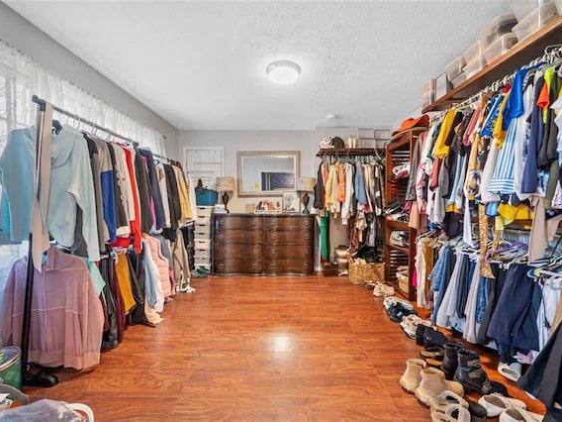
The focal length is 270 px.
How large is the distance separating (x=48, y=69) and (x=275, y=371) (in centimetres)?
261

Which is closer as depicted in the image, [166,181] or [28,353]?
[28,353]

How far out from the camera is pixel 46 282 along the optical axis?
165cm

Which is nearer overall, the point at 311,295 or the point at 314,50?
the point at 314,50

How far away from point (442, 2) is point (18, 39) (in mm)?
2657

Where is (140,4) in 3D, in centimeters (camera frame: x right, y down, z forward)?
(-83, -123, 161)

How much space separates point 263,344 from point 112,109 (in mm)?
2551

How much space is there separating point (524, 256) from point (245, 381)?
1.78 metres

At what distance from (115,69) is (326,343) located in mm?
2913

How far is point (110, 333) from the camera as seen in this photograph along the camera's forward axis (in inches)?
76.9

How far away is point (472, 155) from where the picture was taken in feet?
5.31

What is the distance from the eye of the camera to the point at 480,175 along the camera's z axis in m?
1.58

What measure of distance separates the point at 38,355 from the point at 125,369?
514 millimetres

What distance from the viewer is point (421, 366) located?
155 centimetres

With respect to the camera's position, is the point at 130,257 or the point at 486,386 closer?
the point at 486,386

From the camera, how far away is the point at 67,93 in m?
2.14

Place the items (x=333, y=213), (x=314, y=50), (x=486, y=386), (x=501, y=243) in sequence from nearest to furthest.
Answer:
(x=486, y=386), (x=501, y=243), (x=314, y=50), (x=333, y=213)

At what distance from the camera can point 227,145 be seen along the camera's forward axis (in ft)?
14.3

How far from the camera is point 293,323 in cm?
233

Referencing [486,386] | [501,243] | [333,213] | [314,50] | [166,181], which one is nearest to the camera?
[486,386]

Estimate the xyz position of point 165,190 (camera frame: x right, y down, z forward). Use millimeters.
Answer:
(-1186, -207, 2786)

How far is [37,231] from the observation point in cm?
146

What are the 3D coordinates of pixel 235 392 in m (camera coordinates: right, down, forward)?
(-0.25, 1.02, 1.50)
